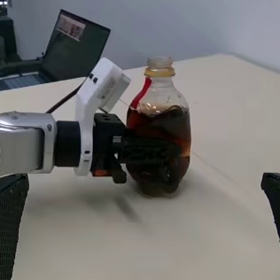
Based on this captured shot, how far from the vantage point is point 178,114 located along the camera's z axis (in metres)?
0.383

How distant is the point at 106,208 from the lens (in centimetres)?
38.0

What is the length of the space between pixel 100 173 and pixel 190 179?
0.123m

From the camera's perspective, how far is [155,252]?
1.100 ft

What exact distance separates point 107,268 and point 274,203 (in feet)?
0.806

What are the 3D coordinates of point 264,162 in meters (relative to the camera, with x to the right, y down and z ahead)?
(0.166, 0.030, 0.489)

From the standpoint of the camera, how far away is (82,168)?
36.0 centimetres

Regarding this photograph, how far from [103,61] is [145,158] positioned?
0.111 meters

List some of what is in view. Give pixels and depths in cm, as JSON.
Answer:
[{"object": "bottle", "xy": [158, 129], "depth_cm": 38.1}]

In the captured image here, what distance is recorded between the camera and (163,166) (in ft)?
1.297

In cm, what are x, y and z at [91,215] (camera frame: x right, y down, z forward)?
(-5.2, 8.0, 36.8)

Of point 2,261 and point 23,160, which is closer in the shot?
point 2,261

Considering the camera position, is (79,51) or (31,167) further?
(79,51)

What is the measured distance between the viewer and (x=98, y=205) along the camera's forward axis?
15.11 inches

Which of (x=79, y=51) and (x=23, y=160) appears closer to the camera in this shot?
(x=23, y=160)

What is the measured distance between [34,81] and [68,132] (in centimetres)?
75.4

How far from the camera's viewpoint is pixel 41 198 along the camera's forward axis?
381mm

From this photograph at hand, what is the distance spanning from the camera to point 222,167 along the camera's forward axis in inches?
18.45
